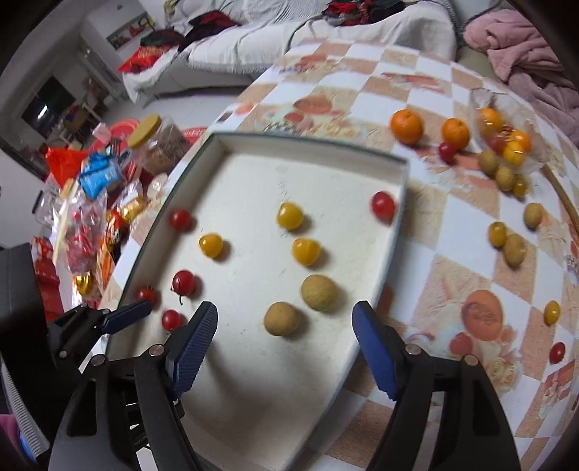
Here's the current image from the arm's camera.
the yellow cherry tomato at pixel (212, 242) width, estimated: 2.1 centimeters
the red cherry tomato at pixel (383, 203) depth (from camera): 15.9 centimeters
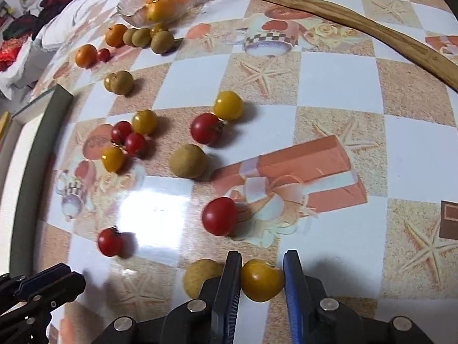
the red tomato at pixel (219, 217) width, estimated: 2.1 centimeters
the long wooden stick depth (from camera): 15.1 centimeters
